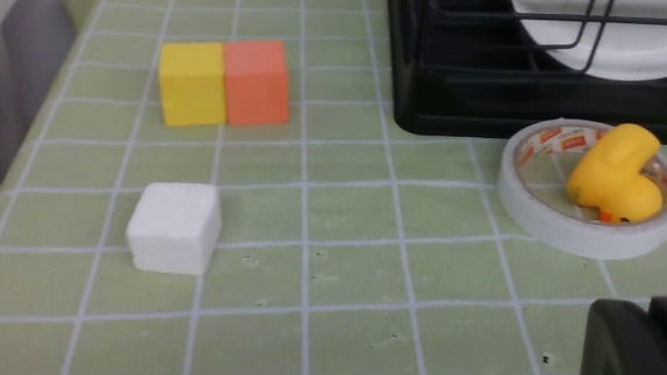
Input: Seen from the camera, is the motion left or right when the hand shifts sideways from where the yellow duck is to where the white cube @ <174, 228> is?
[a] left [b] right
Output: [a] left
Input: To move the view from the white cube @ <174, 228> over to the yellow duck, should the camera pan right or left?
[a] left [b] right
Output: [b] right
